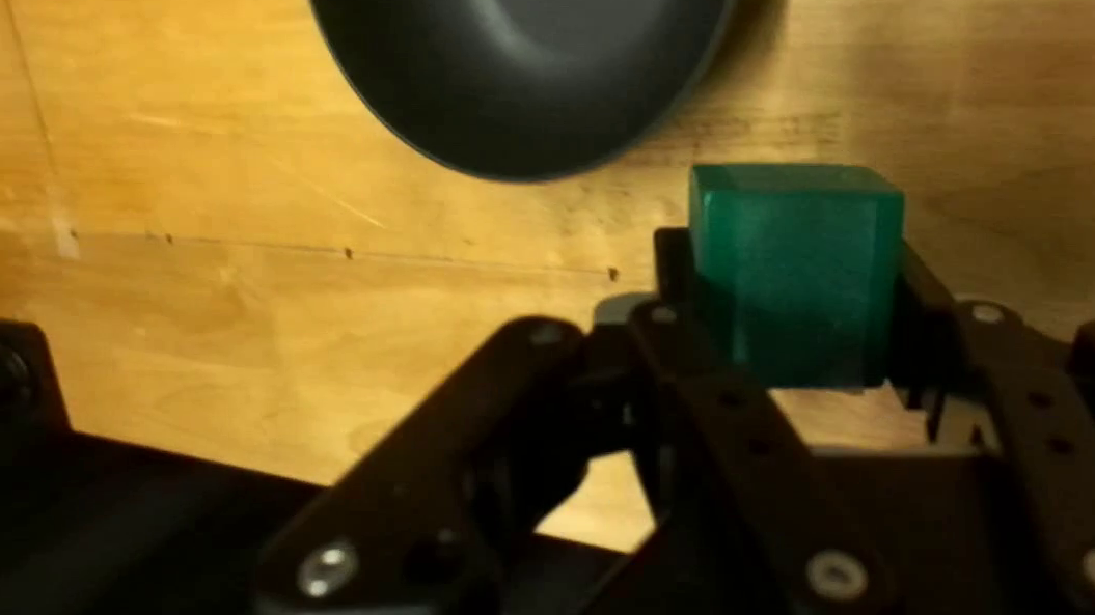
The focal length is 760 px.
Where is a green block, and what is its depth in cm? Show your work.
Position in the image: (796, 267)
Endpoints: (693, 274), (896, 278)
Size in pixels = sqrt((896 - 693)^2 + (278 - 274)^2) = 203 px
Real size: about 3.8 cm
Depth = focal length * real size / size in pixels = 760 * 3.8 / 203 = 14.2 cm
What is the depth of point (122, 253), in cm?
48.0
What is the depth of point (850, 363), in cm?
14.5
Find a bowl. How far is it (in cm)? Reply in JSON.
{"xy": [539, 118], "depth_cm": 32.8}
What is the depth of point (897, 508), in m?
0.09
